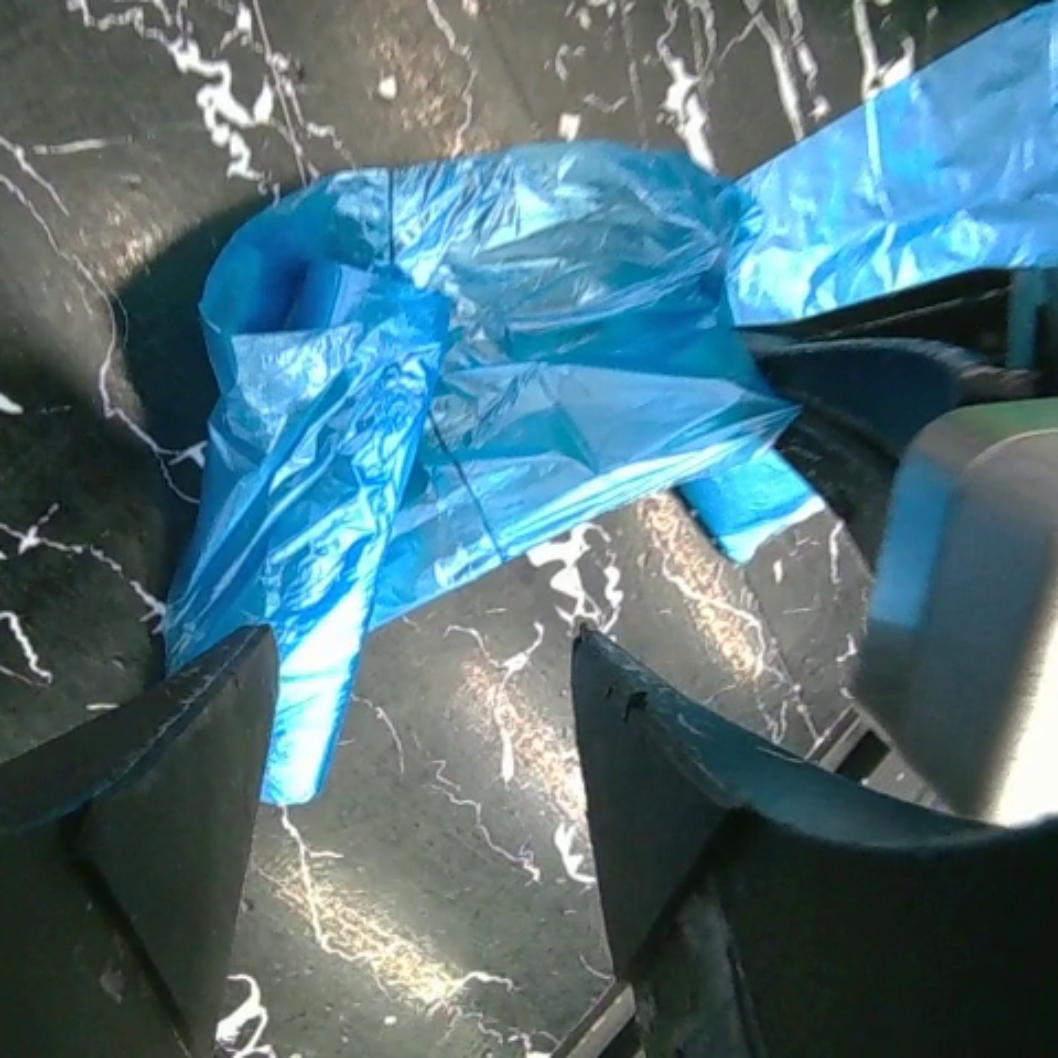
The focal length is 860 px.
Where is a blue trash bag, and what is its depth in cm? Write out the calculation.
Location: (474, 353)
Edges: (169, 594), (711, 177)
Apparent size = sqrt((711 - 169)^2 + (594 - 177)^2) = 684 px
Physical size: about 15.7 cm
Depth = focal length * physical size / apparent size = 860 * 15.7 / 684 = 19.7 cm
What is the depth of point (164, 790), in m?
0.090
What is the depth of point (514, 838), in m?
0.269
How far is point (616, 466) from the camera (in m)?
0.190
